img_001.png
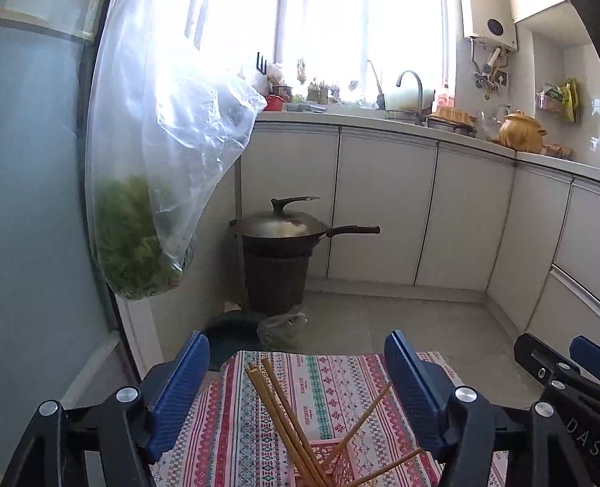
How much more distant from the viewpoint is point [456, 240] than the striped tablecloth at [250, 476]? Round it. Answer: 87 centimeters
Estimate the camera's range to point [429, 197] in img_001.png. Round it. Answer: 114 centimeters
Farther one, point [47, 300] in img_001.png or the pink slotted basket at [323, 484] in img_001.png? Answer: the pink slotted basket at [323, 484] in img_001.png
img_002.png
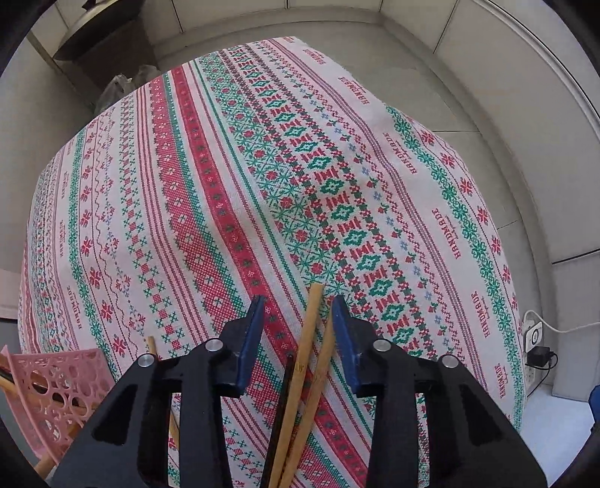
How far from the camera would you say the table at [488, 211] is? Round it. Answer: 16 centimeters
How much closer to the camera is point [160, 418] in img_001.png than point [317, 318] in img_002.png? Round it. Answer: 7 centimeters
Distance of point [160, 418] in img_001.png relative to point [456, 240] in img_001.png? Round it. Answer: 134 centimeters
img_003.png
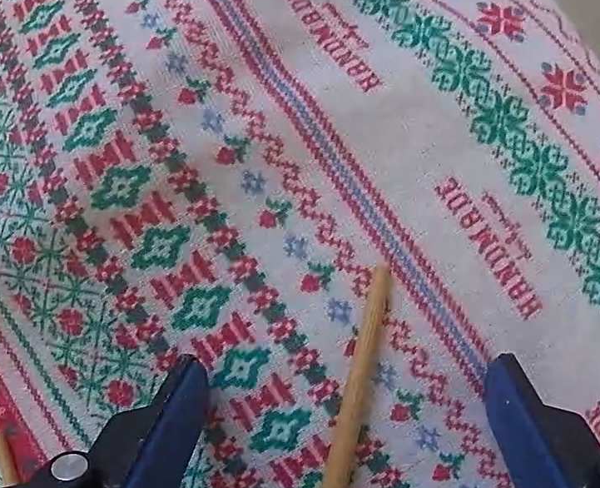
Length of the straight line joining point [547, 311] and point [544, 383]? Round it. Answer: 2 centimeters
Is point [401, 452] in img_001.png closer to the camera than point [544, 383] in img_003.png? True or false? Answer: false
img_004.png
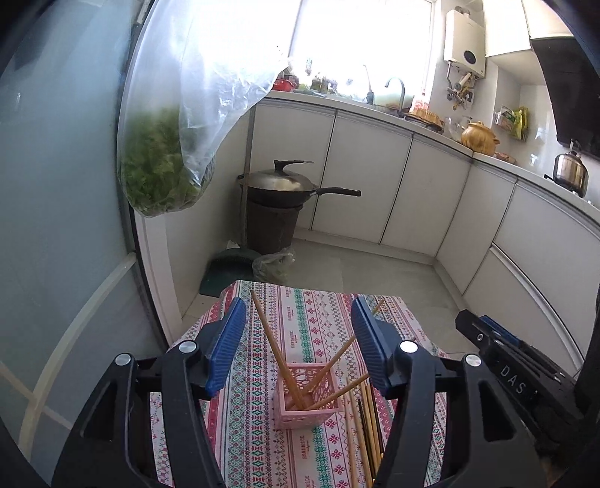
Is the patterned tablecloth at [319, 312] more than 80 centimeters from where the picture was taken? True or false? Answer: false
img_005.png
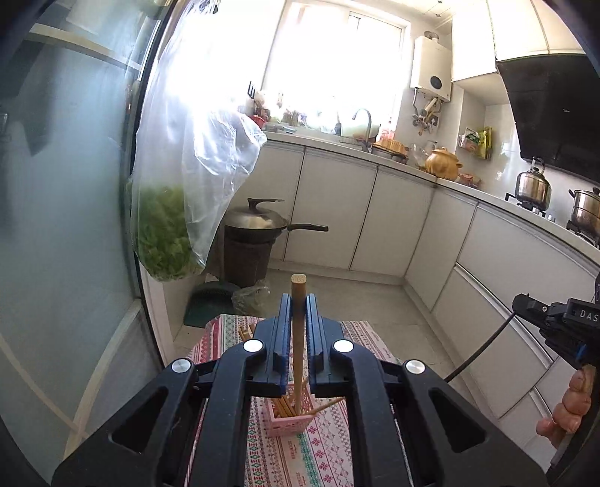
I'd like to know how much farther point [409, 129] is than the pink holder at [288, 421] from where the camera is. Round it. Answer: 127 centimeters
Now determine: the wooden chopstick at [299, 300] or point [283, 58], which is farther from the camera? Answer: point [283, 58]
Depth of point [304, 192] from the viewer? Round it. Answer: 120 centimeters
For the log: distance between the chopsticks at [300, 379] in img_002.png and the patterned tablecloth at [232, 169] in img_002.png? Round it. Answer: 14 centimeters
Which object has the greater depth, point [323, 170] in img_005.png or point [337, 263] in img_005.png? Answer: point [337, 263] in img_005.png
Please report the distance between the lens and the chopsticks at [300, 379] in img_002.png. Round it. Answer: 12 centimeters
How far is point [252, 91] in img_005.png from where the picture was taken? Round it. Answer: 125 centimeters
